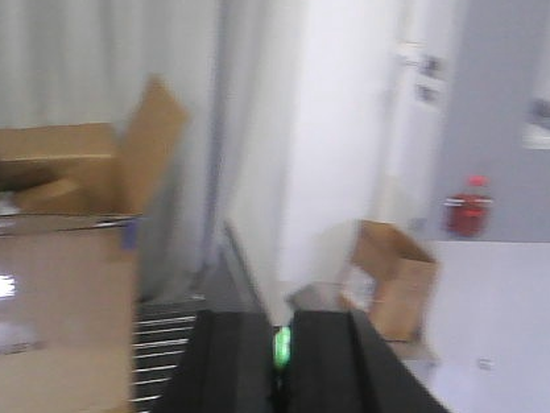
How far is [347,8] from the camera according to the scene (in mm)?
1528

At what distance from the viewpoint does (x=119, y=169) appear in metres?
1.408

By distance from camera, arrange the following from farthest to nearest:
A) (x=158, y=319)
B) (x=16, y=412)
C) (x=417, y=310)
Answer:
(x=158, y=319) > (x=417, y=310) > (x=16, y=412)

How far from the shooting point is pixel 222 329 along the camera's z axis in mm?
110

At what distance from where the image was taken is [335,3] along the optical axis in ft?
4.988

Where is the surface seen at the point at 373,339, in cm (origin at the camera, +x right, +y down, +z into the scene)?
(1.5, 2.1, 10.3)

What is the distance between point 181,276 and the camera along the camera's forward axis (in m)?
1.816

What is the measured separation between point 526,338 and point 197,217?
3.077 feet

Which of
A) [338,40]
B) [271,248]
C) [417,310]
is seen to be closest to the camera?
[417,310]

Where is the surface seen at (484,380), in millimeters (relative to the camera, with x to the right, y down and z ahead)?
(380, 315, 1198)

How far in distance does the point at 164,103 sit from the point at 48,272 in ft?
1.257

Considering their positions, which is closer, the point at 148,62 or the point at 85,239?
the point at 85,239

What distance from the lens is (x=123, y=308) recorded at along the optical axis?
121.7cm

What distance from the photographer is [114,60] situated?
1620 mm

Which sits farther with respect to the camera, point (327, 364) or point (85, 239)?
point (85, 239)

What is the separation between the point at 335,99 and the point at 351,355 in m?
1.545

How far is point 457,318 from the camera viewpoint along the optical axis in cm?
128.9

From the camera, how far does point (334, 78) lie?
5.222 ft

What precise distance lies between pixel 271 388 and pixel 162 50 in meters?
1.559

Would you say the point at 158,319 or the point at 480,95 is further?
the point at 158,319

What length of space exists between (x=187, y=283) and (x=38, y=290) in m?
0.702

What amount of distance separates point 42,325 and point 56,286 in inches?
3.07

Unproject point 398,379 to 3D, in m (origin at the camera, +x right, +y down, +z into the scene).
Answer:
(0.017, 0.024, 0.090)
